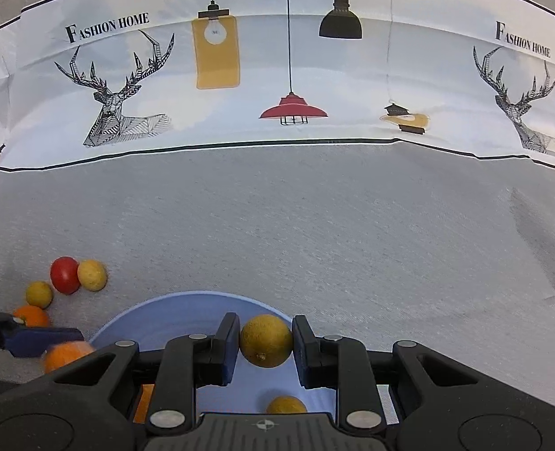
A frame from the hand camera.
the camera and the small yellow fruit located at column 266, row 340 more than 6 cm apart? True or false?
true
Distance of the plate located at column 145, row 318 from the lens, in cm? Leave out the unit.
22.0
Which is nearer to us in this shot, the point at column 124, row 392 or the white strip located at column 270, row 79?
point at column 124, row 392
does the point at column 1, row 198 sit further than 10 cm away from the lens
True or false?
true
Report the depth value at the point at column 316, row 180. In cm, please. Leave out the unit.
32.3
